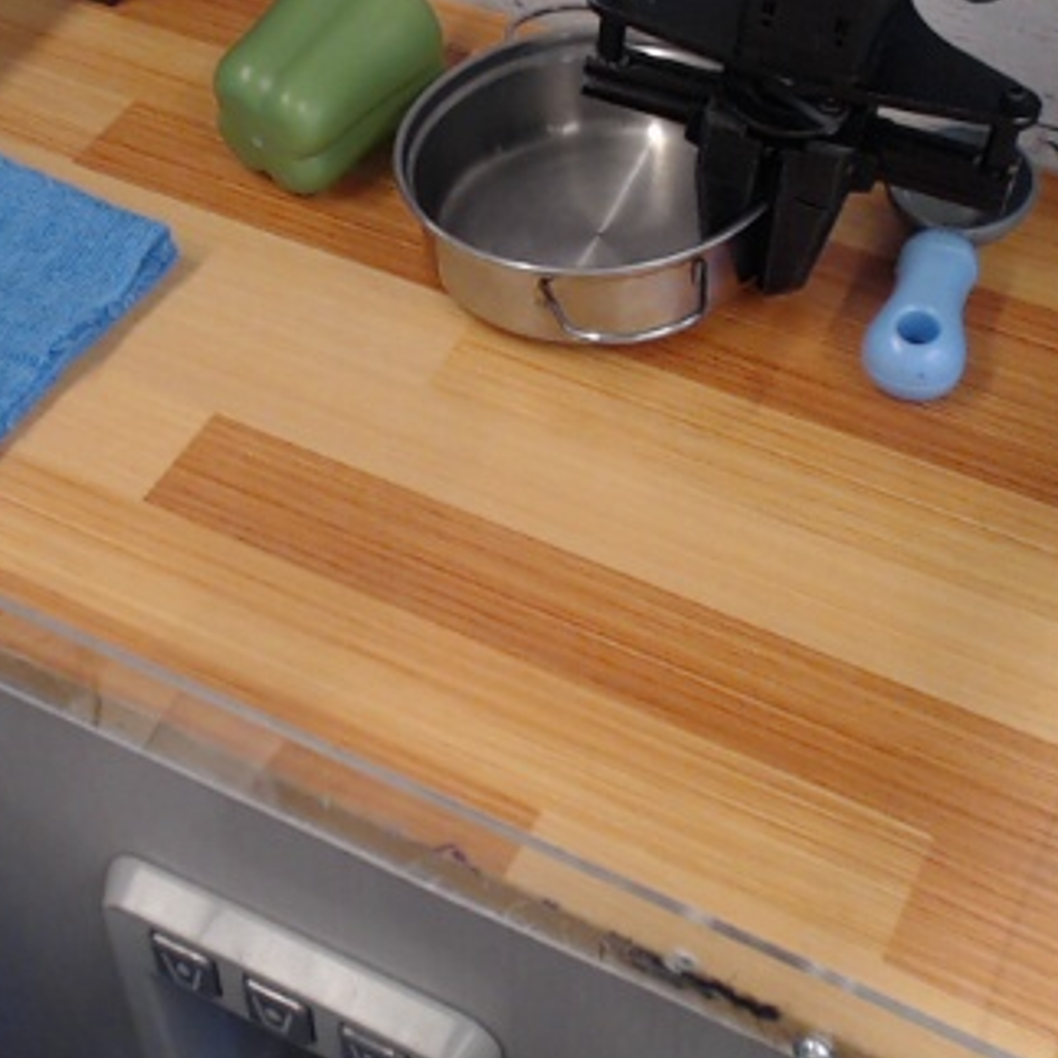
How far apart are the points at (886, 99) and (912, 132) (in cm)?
2.2
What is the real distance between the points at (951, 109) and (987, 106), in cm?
0.8
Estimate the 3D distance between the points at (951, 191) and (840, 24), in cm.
5.2
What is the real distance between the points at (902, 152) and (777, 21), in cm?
4.5
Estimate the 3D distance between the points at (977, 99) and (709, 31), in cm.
6.1
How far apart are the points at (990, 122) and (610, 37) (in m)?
0.09
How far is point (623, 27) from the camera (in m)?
0.46
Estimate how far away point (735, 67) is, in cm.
44.5
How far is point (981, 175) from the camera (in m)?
0.45
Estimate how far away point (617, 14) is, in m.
0.46
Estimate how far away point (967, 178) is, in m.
0.45
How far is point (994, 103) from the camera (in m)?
0.43
